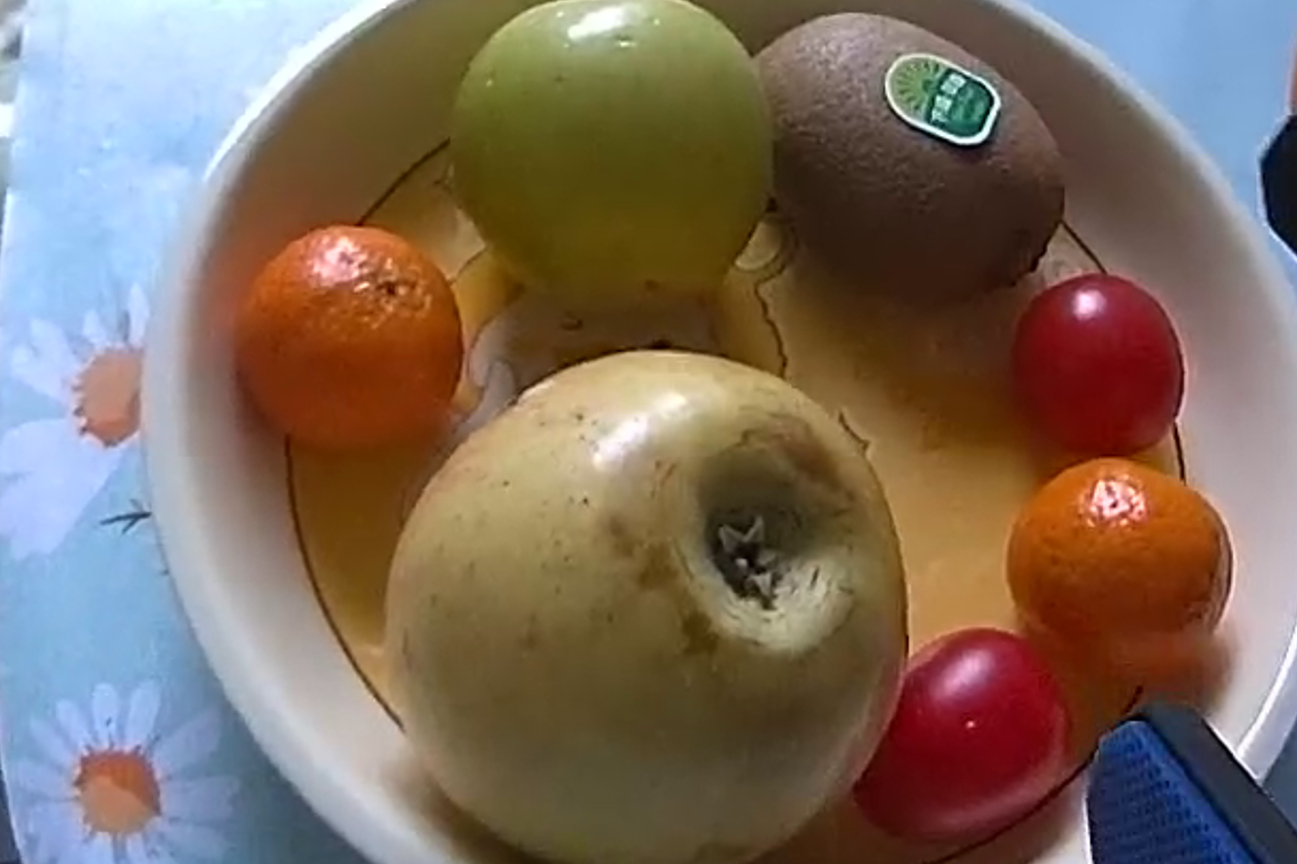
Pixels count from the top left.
Looking from the camera, should the label 'the mandarin near <353, 338> is on the left of the yellow apple' be rejected?
No.
Scanning the image left to right, which of the yellow apple or the mandarin near <353, 338> would the arm reach last?
The yellow apple.
Suppose the picture is drawn on a screen starting at its bottom row. Which shows up first, the mandarin near <353, 338> or the yellow apple?
The yellow apple.
